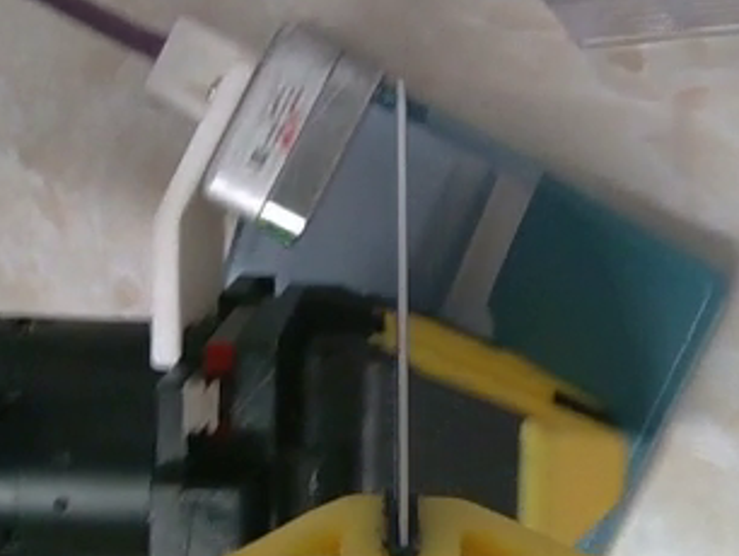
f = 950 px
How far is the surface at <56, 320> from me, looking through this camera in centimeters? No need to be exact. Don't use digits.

twenty-two centimetres

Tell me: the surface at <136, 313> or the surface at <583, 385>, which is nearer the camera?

the surface at <583, 385>

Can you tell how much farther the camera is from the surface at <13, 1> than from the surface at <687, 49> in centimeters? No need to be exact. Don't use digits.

twenty centimetres

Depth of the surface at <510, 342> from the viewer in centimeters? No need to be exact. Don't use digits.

twenty-six centimetres

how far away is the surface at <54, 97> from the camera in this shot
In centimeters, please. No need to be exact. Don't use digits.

forty-one centimetres

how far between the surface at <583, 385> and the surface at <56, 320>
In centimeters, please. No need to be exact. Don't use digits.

thirteen centimetres

